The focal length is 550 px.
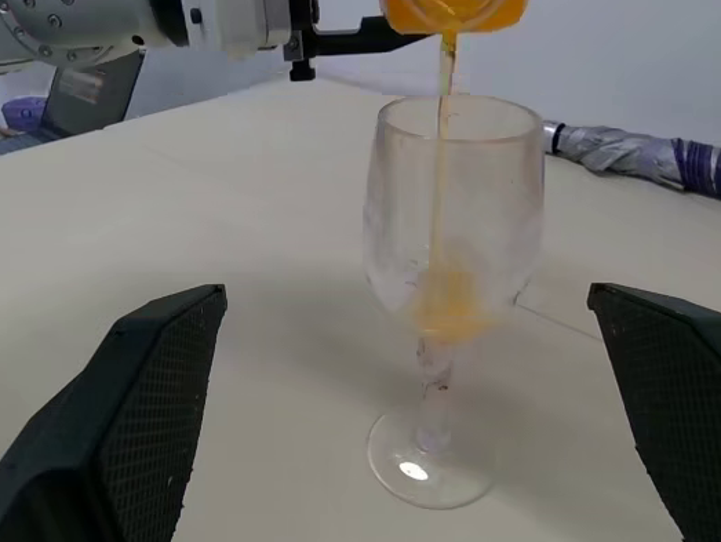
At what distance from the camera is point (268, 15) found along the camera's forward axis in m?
0.215

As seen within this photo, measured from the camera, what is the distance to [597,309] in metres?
0.104

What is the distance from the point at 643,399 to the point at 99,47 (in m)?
0.276

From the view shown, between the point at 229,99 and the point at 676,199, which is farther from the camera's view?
the point at 229,99

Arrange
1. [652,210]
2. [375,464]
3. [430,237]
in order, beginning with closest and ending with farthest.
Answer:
[430,237] < [375,464] < [652,210]

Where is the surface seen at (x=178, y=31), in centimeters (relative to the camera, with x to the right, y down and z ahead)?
(-8.6, -11.4, 25.1)

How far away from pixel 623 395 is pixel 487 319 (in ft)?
0.466

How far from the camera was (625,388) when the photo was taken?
0.094 metres

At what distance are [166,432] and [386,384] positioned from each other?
26.4 cm

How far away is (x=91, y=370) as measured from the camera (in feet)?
0.226

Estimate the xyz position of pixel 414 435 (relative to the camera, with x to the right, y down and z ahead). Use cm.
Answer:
(3.0, 8.9, 30.0)

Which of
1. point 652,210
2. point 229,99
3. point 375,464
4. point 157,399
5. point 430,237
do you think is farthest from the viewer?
point 229,99

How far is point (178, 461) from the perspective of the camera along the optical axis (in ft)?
0.258

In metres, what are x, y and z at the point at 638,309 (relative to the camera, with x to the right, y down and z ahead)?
(0.046, 0.006, 0.090)

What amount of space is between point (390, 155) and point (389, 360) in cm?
17.9

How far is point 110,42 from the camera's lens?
0.255 m

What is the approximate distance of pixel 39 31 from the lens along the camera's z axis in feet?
0.814

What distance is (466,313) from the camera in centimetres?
22.8

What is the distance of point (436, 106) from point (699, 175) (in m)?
0.433

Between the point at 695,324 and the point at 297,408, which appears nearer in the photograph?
the point at 695,324

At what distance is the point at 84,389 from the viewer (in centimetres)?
6.6

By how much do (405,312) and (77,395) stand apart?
17.8 cm

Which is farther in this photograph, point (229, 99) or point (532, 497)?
point (229, 99)
